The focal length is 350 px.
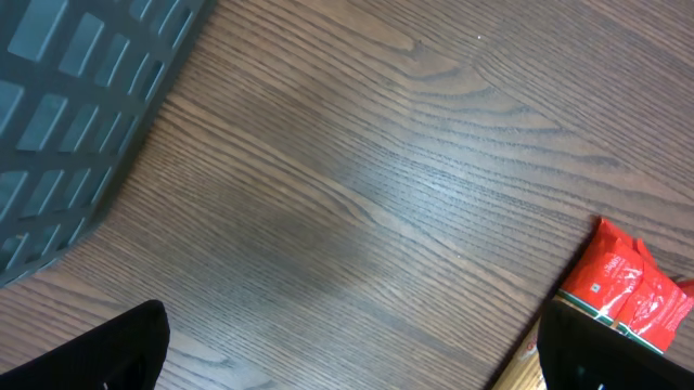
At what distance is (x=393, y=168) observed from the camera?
0.272m

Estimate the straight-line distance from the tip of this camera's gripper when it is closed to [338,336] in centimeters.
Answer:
19.9

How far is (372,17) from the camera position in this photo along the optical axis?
26.5 centimetres

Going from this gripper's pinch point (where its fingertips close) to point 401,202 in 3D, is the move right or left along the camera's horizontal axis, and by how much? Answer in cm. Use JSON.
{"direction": "right", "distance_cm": 4.2}

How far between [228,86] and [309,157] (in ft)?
0.267

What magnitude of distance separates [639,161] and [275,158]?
288mm

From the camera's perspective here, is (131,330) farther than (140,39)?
No

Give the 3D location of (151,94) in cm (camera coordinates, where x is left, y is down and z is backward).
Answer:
(12.4, -6.4, -22.0)

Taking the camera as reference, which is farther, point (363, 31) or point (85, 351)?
point (363, 31)

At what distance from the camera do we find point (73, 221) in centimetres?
21.1

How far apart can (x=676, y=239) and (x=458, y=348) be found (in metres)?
0.198

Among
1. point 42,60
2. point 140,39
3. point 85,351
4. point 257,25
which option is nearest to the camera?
point 85,351

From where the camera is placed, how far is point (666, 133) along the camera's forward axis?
0.912 ft

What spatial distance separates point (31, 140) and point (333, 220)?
7.11 inches

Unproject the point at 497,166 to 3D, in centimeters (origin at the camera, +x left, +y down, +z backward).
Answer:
(-11.6, -2.3, -27.5)

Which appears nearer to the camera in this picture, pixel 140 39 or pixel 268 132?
pixel 140 39

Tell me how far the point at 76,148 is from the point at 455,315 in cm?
27.4

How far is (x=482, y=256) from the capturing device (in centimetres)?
27.8

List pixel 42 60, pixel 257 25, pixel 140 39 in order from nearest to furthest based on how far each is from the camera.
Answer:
pixel 42 60, pixel 140 39, pixel 257 25

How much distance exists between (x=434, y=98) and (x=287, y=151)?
0.392ft

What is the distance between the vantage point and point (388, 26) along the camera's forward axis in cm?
26.6

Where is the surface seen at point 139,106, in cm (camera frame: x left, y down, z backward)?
(12.9, -5.5, -21.5)

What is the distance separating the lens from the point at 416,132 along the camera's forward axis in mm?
271

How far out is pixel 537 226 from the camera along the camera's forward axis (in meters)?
0.279

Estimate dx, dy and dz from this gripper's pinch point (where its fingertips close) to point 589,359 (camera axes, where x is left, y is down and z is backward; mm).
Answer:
(-51, 0, 22)

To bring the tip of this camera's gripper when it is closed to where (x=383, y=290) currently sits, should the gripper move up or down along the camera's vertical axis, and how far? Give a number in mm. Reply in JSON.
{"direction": "down", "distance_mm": 41}

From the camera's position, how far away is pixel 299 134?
268mm
